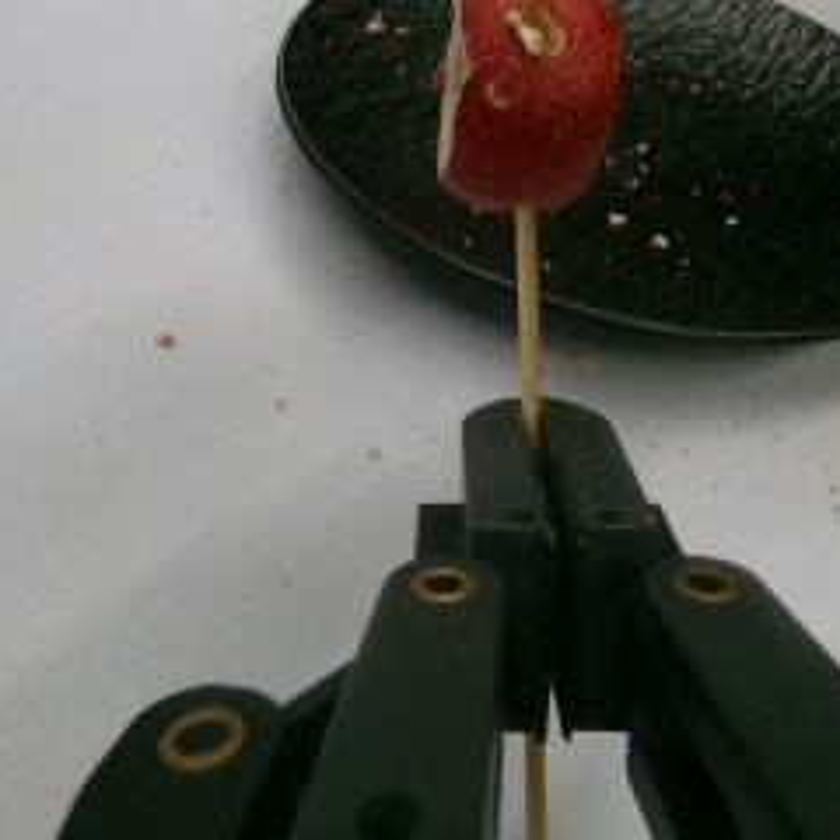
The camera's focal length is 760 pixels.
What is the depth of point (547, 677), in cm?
7.8
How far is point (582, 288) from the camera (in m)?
0.17
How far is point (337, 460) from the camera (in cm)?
15.9
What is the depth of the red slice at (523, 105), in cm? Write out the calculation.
True size ≈ 1.9 cm
Opposite edges: (442, 105), (614, 105)
Size in the image = 614 − 442 = 172 px
Distance = focal length × true size / size in the image = 760 × 1.9 / 172 = 8.4 cm
